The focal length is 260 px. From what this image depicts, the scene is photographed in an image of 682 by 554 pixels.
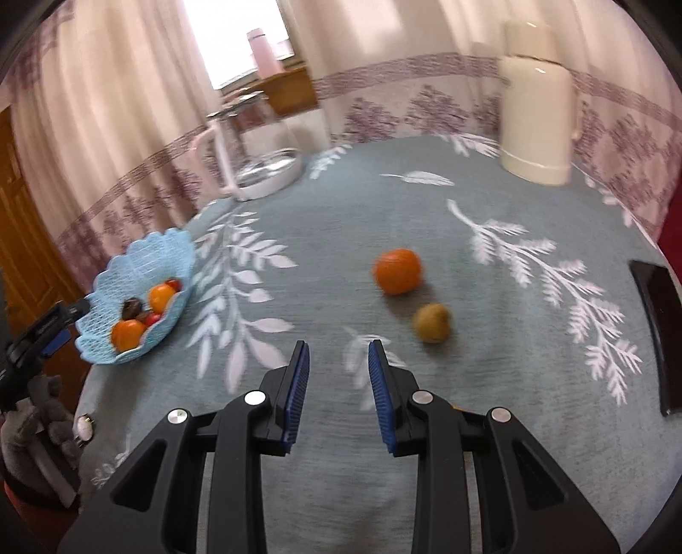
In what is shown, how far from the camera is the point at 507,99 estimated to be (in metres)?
0.238

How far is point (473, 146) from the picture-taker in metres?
0.387

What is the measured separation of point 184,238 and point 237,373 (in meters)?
0.207

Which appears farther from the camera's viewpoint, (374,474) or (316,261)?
(316,261)

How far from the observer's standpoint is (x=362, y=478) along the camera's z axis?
12.0 centimetres

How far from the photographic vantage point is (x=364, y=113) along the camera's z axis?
50.2 centimetres

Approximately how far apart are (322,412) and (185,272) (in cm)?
26.3

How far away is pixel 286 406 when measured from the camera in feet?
0.251

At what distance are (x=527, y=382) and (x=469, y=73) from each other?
1.874ft

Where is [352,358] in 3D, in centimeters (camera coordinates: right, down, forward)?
(1.0, 5.6, 18.5)

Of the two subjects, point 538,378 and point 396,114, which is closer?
point 538,378

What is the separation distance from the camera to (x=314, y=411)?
6.39 inches

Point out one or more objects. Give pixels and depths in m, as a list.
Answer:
- pink handle (222, 157): 0.402 m
- cream thermos (537, 119): 0.221 m
- light blue lattice basket (128, 273): 0.312 m
- small yellow-green fruit (433, 323): 0.164 m

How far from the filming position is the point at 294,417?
0.078 metres

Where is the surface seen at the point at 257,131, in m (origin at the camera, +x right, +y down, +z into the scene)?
(-0.148, -0.272, 0.406)

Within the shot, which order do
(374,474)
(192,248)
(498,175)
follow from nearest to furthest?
(374,474) → (192,248) → (498,175)

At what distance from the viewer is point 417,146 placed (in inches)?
16.82

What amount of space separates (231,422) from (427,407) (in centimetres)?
5.9
